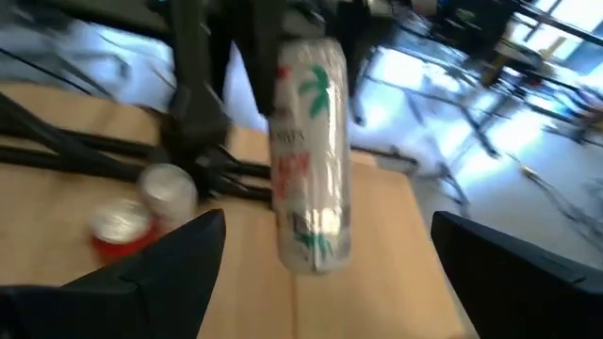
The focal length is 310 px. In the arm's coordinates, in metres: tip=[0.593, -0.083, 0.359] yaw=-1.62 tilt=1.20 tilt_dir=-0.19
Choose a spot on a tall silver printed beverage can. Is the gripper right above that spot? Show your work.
Tall silver printed beverage can: at (306, 121)
Going straight down, the gripper lands: below the image
Offset right in the image ≈ -0.004 m
Offset up in the image ≈ 0.092 m
Image right, in the arm's axes = (cos(yaw), sin(yaw)) = (cos(-1.62), sin(-1.62)) = (-0.049, -0.999)
Image up, in the arm's axes = (-sin(yaw), cos(yaw)) = (0.999, -0.049)
Move = offset right × image right + offset up × image up = -0.004 × (-0.049, -0.999) + 0.092 × (0.999, -0.049) = (0.092, -0.001) m
Goal = tip + move = (0.593, -0.083) + (0.092, -0.001) = (0.685, -0.084) m
Length of the move = √(0.092² + (-0.001)²) = 0.092 m
Lined up (within 0.02 m)? 0.092 ≥ 0.02, so no
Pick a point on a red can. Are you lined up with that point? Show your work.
Red can: at (122, 222)
Going straight down, the gripper lands: below the image
Offset right in the image ≈ -0.139 m
Offset up in the image ≈ 0.126 m
Image right, in the arm's axes = (cos(yaw), sin(yaw)) = (cos(-1.62), sin(-1.62)) = (-0.049, -0.999)
Image up, in the arm's axes = (-sin(yaw), cos(yaw)) = (0.999, -0.049)
Move = offset right × image right + offset up × image up = -0.139 × (-0.049, -0.999) + 0.126 × (0.999, -0.049) = (0.133, 0.133) m
Goal = tip + move = (0.593, -0.083) + (0.133, 0.133) = (0.726, 0.050) m
Length of the move = √(0.133² + 0.133²) = 0.188 m
Lined up (within 0.02 m)? 0.188 ≥ 0.02, so no
